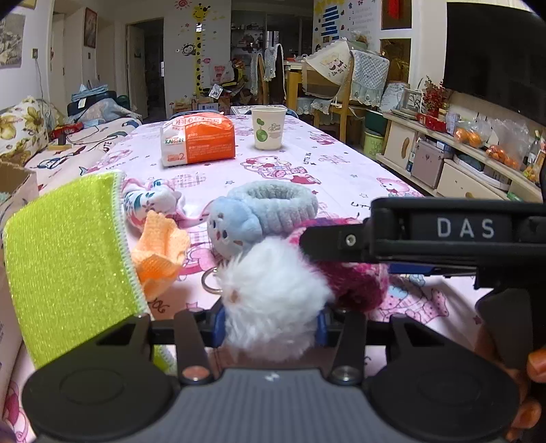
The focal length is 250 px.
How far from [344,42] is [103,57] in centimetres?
278.0

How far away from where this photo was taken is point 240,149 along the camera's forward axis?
0.424 meters

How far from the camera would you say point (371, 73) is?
4.345 ft

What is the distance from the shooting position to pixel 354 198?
28.4cm

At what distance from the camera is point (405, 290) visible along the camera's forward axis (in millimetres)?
168

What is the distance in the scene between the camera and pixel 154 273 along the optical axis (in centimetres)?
12.5

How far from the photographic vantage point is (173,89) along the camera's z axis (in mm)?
2817

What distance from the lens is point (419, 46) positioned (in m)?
1.056

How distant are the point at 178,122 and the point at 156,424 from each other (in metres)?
0.385

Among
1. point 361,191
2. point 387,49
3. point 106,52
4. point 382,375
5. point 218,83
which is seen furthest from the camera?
point 218,83

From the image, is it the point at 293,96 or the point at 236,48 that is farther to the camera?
the point at 236,48

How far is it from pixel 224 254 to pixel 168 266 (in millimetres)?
49

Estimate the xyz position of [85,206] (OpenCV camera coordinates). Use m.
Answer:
(-0.089, -0.016, 0.099)

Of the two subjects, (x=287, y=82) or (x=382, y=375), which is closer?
(x=382, y=375)

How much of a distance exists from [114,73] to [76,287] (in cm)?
346.4

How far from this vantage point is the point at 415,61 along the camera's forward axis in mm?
1150

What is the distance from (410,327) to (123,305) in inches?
4.69

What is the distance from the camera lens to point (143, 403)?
44mm

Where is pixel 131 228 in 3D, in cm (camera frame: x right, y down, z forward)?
(-12.5, -1.0, 20.6)

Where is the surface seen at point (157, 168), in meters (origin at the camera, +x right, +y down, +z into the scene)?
(-0.170, -0.106, 0.347)

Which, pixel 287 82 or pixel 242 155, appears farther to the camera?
pixel 287 82

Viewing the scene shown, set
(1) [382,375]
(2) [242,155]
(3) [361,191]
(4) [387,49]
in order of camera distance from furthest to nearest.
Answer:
(4) [387,49], (2) [242,155], (3) [361,191], (1) [382,375]

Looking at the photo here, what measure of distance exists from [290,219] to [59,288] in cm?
14.5
